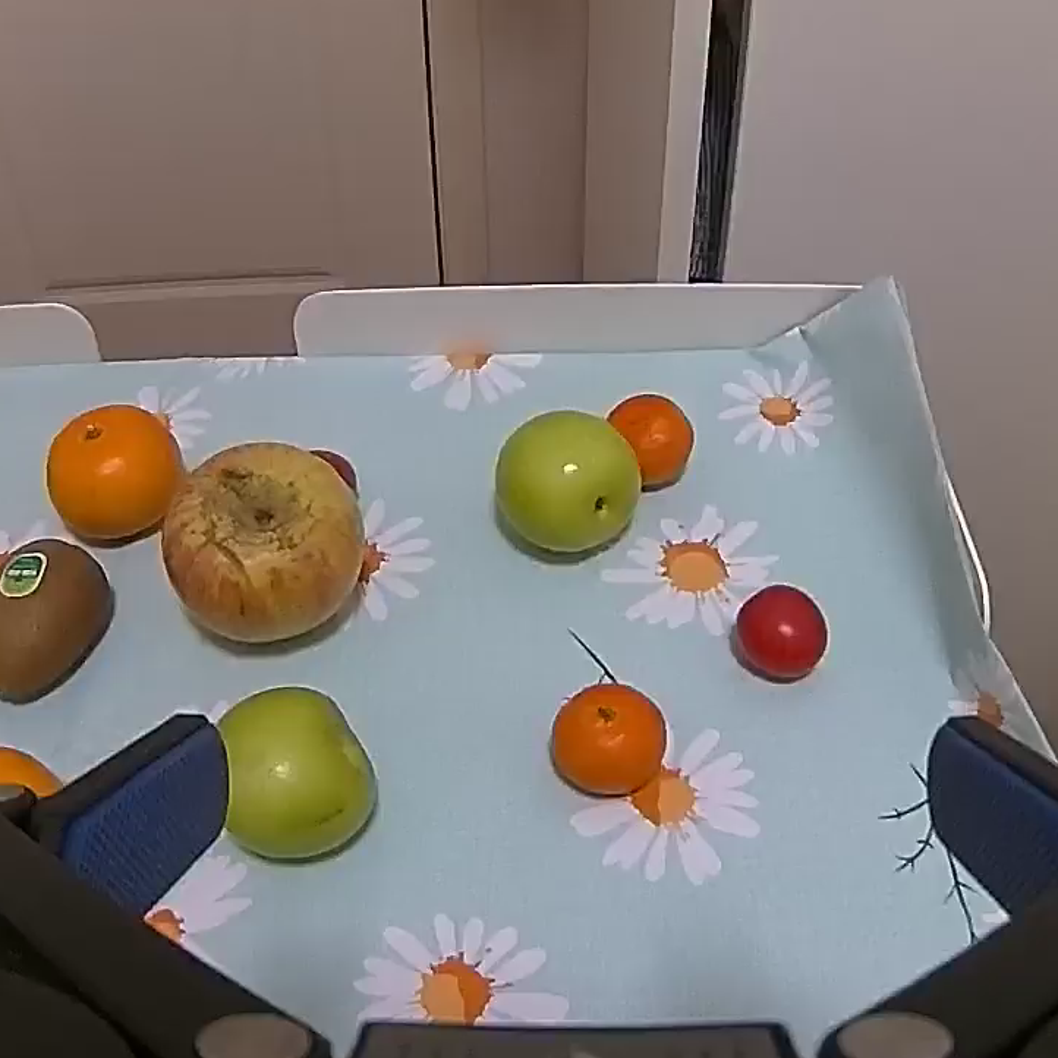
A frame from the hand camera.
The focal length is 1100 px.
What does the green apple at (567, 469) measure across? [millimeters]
~55 mm.
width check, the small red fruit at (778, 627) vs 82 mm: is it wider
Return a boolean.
False
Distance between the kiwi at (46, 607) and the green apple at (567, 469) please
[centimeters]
~20.2 cm.
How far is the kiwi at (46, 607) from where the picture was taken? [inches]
~14.5 in.
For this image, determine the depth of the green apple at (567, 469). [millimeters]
~409 mm.
